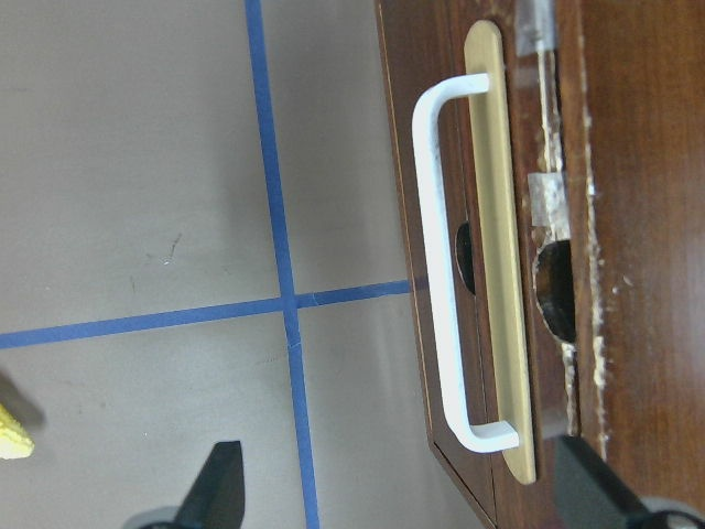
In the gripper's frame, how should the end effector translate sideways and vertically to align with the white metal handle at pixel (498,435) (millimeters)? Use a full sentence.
The alignment correction needed for the white metal handle at pixel (498,435) in the gripper's frame is 51 mm right and 27 mm down.
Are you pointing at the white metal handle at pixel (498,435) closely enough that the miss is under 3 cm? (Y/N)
N.
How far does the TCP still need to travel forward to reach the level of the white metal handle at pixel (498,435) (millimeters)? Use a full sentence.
Along where the gripper points, the separation between its tips and the white metal handle at pixel (498,435) is 68 mm.
